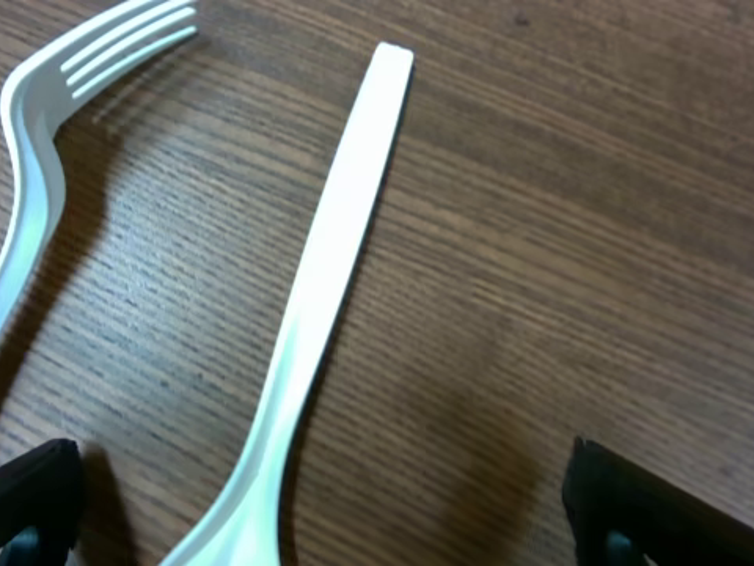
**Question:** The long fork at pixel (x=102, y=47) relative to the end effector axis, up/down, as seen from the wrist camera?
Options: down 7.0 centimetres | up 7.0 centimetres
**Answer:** up 7.0 centimetres

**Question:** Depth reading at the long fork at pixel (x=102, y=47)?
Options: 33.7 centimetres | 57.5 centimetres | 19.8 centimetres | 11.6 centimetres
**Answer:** 11.6 centimetres

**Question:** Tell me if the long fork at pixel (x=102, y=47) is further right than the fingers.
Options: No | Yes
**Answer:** No

